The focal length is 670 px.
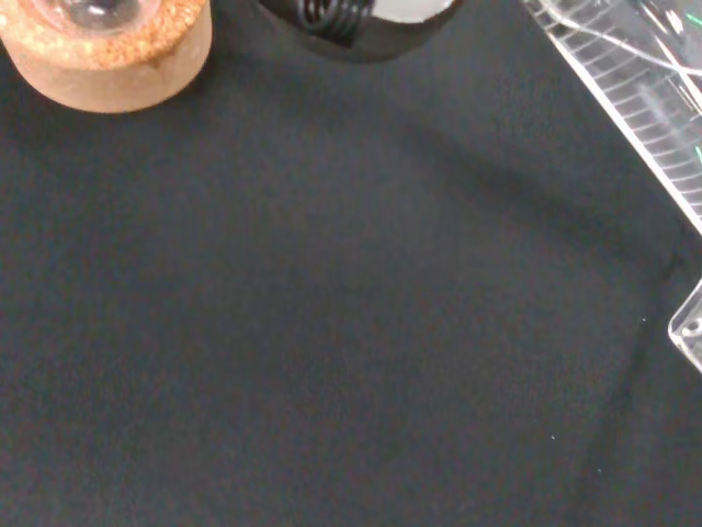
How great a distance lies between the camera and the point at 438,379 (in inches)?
9.63

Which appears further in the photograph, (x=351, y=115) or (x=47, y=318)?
(x=351, y=115)

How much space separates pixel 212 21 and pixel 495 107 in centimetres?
12.4

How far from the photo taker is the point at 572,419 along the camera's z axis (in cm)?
24.8

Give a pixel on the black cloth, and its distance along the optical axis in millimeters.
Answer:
(329, 331), 244 millimeters

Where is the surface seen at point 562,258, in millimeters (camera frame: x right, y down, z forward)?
(83, -2, 269)

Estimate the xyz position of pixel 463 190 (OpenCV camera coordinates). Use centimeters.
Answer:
(4.4, -3.0, 27.3)

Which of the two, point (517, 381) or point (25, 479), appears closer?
point (25, 479)

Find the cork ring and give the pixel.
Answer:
[110, 49]

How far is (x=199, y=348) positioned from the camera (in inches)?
9.22

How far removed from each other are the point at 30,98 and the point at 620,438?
0.833 ft

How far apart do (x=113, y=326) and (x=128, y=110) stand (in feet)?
0.279

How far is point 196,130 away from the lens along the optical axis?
0.861 ft

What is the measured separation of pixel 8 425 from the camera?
0.217 metres

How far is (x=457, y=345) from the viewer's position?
25.0cm

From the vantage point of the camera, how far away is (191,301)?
0.785 feet

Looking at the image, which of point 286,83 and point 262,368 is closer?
point 262,368

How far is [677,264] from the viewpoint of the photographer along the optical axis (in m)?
0.277

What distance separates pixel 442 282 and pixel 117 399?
12.3cm
